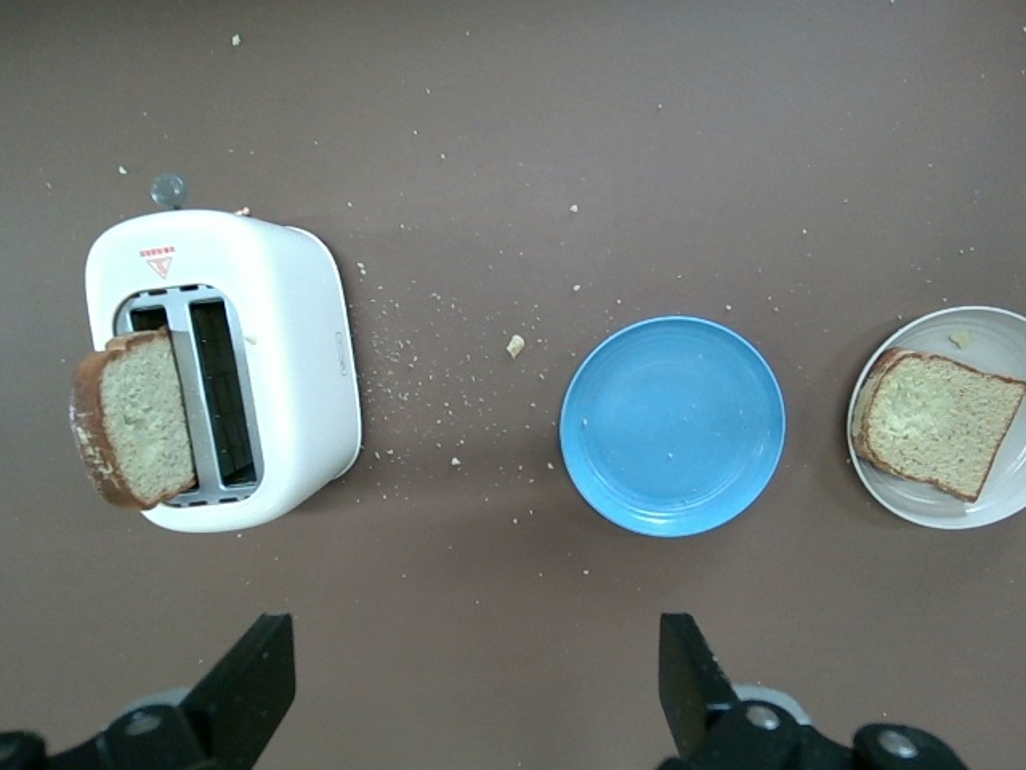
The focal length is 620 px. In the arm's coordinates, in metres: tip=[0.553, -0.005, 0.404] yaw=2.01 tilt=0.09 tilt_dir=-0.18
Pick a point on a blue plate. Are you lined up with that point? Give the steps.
Blue plate: at (670, 424)
Spot straight below the gripper: (531, 387)
Error right in the image: about 0.126 m
Error up in the image: about -0.035 m
Image right, in the arm's axes = (cos(yaw), sin(yaw)) = (cos(2.01), sin(2.01)) = (-0.425, 0.905)
Image up, in the arm's axes = (-sin(yaw), cos(yaw)) = (-0.905, -0.425)
Move = error right * image right + error up * image up = 0.126 * (-0.425, 0.905) + (-0.035) * (-0.905, -0.425) = (-0.022, 0.129) m
Target = tip + move = (0.553, -0.005) + (-0.022, 0.129) = (0.531, 0.124) m
Distance to move = sqrt((-0.022)^2 + 0.129^2) = 0.131 m
Lined up (within 0.02 m)? 0.131 >= 0.02, so no
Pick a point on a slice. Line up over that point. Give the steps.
Slice: at (130, 429)
Spot straight below the gripper: (531, 387)
Error right in the image: about -0.234 m
Error up in the image: about 0.010 m (measured parallel to the ground, though from here the point appears below the landing spot)
Image right, in the arm's axes = (cos(yaw), sin(yaw)) = (cos(2.01), sin(2.01)) = (-0.425, 0.905)
Image up, in the arm's axes = (-sin(yaw), cos(yaw)) = (-0.905, -0.425)
Move = error right * image right + error up * image up = -0.234 * (-0.425, 0.905) + 0.010 * (-0.905, -0.425) = (0.090, -0.216) m
Target = tip + move = (0.553, -0.005) + (0.090, -0.216) = (0.643, -0.221) m
Distance to move = sqrt(0.090^2 + (-0.216)^2) = 0.234 m
Already lined up (within 0.02 m)? 0.234 >= 0.02, so no
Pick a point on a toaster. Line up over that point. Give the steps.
Toaster: at (244, 289)
Spot straight below the gripper: (531, 387)
Error right in the image: about -0.182 m
Error up in the image: about 0.092 m
Image right, in the arm's axes = (cos(yaw), sin(yaw)) = (cos(2.01), sin(2.01)) = (-0.425, 0.905)
Image up, in the arm's axes = (-sin(yaw), cos(yaw)) = (-0.905, -0.425)
Move = error right * image right + error up * image up = -0.182 * (-0.425, 0.905) + 0.092 * (-0.905, -0.425) = (-0.006, -0.204) m
Target = tip + move = (0.553, -0.005) + (-0.006, -0.204) = (0.547, -0.209) m
Distance to move = sqrt((-0.006)^2 + (-0.204)^2) = 0.204 m
Already lined up (within 0.02 m)? 0.204 >= 0.02, so no
